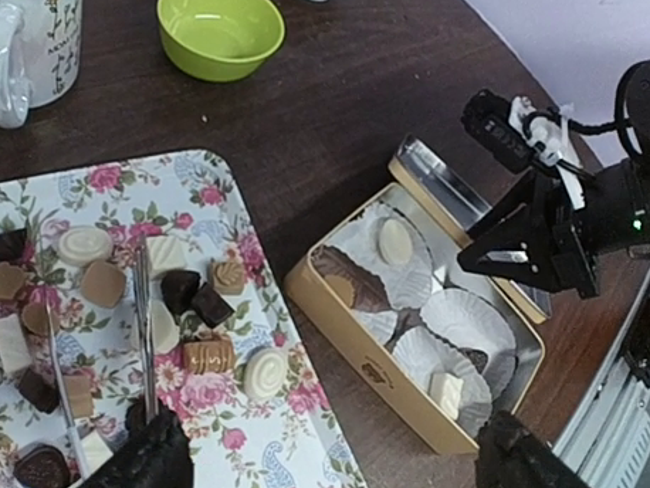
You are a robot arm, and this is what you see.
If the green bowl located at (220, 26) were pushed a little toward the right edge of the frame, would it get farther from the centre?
no
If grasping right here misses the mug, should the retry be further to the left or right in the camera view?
left
